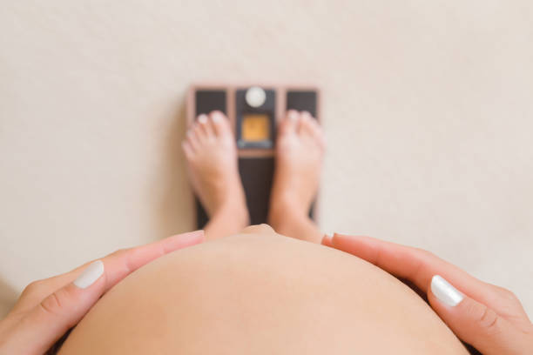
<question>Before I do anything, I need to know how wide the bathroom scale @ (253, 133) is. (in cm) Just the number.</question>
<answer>26.0</answer>
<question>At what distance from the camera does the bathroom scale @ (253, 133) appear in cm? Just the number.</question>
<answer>92.5</answer>
